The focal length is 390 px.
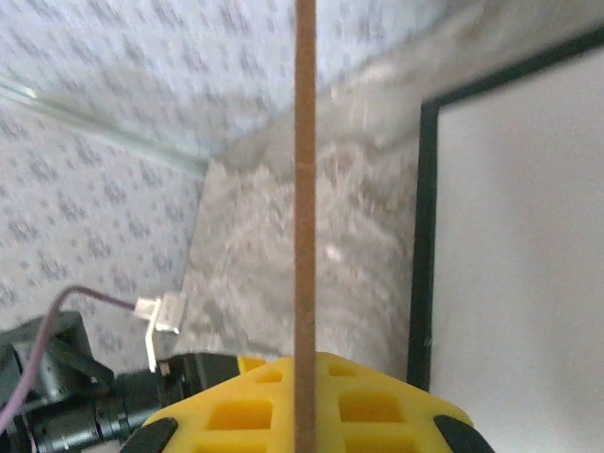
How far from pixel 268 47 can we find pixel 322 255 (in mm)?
292

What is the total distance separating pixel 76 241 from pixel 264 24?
21.01 inches

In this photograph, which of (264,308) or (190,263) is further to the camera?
(190,263)

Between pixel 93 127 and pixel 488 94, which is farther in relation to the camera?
pixel 93 127

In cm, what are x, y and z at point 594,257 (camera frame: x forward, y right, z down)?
(26.7, 20.1, 2.2)

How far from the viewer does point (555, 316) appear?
275mm

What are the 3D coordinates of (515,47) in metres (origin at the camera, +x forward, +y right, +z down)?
(0.357, 0.197, -0.165)

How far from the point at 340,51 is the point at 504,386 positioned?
42.9 cm

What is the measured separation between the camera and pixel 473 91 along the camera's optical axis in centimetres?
37.5

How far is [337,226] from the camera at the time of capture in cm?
47.9

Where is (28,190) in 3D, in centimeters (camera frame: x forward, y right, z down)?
(69.4, -49.4, -6.6)

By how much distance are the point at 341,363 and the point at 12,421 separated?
35.4 cm

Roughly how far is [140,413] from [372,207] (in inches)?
12.19

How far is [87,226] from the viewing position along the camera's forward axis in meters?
0.748

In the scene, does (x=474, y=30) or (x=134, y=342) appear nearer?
(x=474, y=30)

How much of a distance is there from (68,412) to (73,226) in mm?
489

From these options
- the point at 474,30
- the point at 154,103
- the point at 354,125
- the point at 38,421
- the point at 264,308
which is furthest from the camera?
the point at 154,103

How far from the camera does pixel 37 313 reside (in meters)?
0.677

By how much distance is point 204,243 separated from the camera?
76.7 centimetres

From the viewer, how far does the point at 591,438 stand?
0.242 meters

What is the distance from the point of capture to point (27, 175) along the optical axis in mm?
697

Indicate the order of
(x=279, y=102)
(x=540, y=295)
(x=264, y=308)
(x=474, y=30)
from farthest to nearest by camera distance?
(x=279, y=102), (x=264, y=308), (x=474, y=30), (x=540, y=295)

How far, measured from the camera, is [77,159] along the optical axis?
753 mm
